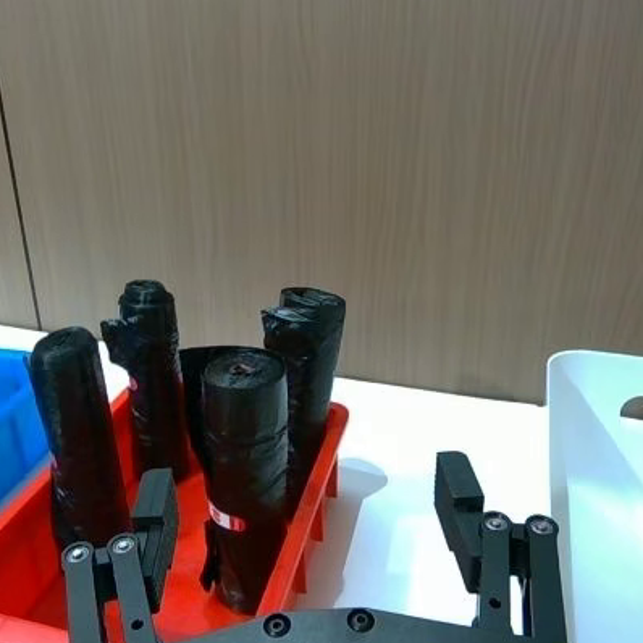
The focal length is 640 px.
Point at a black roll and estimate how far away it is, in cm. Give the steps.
Pixel: (88, 493)
Endpoints: (49, 442), (112, 432)
Size in the image = √((112 − 49)² + (442 − 432)²) = 64 px
Real size ≈ 3.6 cm
Depth = focal length × real size ÷ size in the image = 640 × 3.6 ÷ 64 = 36.0 cm
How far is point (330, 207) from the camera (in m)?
0.595
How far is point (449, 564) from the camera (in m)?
0.424
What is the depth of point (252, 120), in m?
0.587
